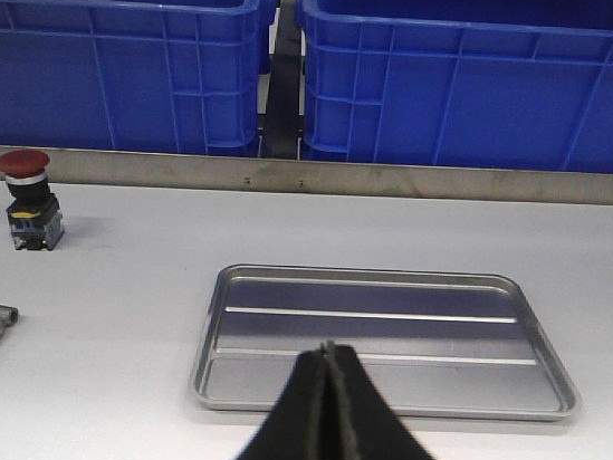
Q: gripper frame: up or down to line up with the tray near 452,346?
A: Down.
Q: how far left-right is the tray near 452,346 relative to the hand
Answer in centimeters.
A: Right: 8.9 centimetres.
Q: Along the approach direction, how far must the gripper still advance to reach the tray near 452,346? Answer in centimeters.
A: 23.3 centimetres.
